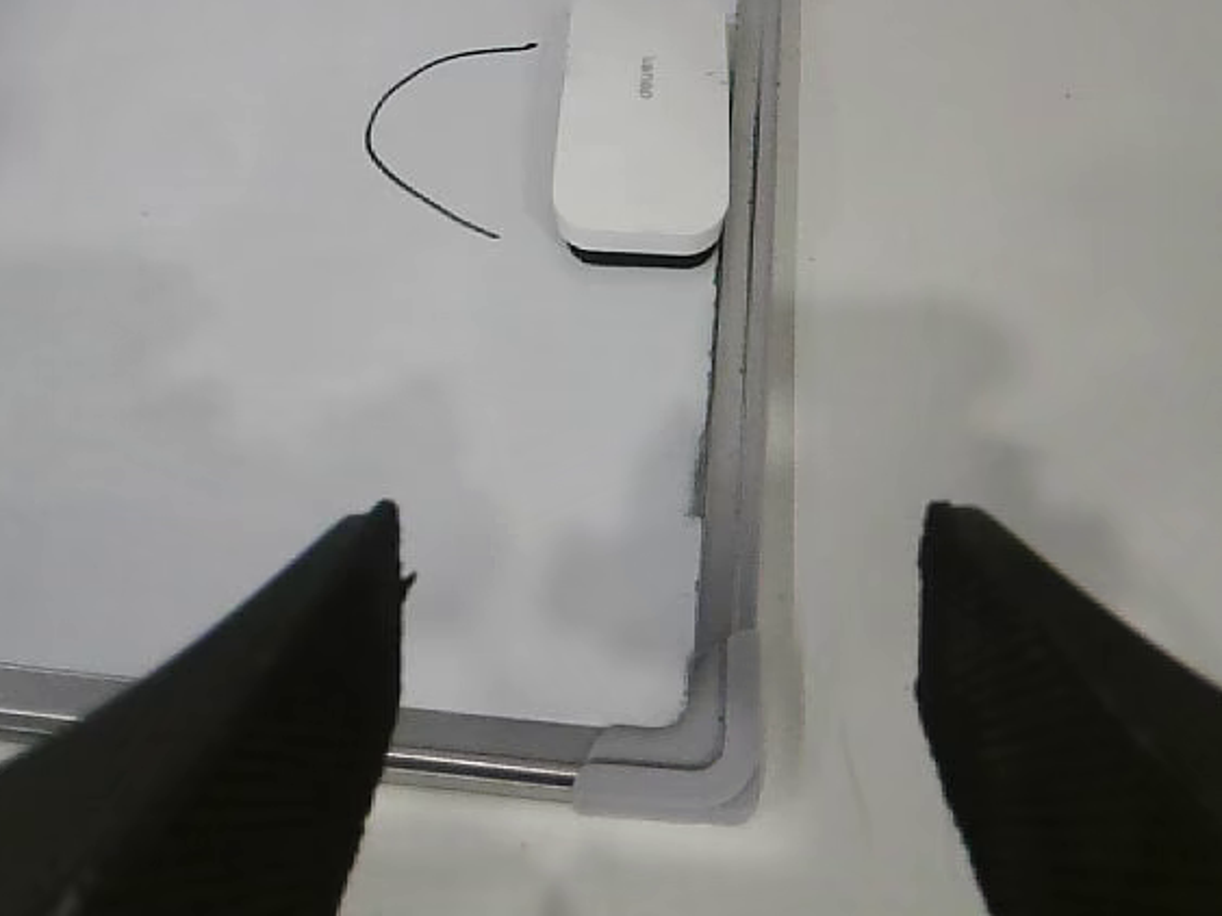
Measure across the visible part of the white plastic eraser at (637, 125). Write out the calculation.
Real size ≈ 6.2 cm
Opposite edges: (558, 125), (728, 125)
Apparent size = 728 - 558 = 170 px
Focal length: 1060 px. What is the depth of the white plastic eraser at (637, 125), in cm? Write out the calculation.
Depth = focal length × real size / apparent size = 1060 × 6.2 / 170 = 38.7 cm
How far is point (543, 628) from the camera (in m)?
0.307
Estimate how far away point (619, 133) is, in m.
0.388
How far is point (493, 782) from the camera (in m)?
0.289
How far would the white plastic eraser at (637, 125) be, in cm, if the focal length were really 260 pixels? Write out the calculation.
Depth = focal length × real size / apparent size = 260 × 6.2 / 170 = 9.5 cm
